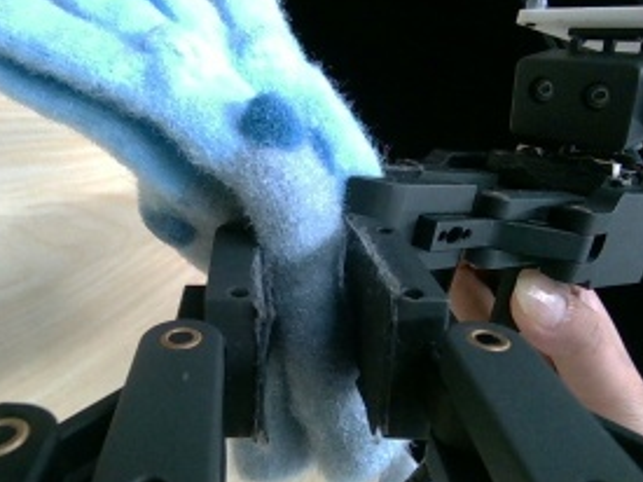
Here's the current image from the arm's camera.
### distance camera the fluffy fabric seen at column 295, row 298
The camera is separated from the fluffy fabric seen at column 295, row 298 by 90 mm.

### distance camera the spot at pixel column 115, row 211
The camera is separated from the spot at pixel column 115, row 211 by 264 mm.

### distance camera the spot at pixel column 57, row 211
The camera is separated from the spot at pixel column 57, row 211 by 230 mm.

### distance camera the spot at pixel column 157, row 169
The camera is separated from the spot at pixel column 157, row 169 by 92 mm.

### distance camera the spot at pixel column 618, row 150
The camera is separated from the spot at pixel column 618, row 150 by 189 mm.

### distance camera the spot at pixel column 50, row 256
The camera is separated from the spot at pixel column 50, row 256 by 215 mm.

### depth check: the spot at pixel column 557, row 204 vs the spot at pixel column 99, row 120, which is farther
Ranking the spot at pixel column 557, row 204 and the spot at pixel column 99, row 120 by depth, the farther comes out as the spot at pixel column 557, row 204.

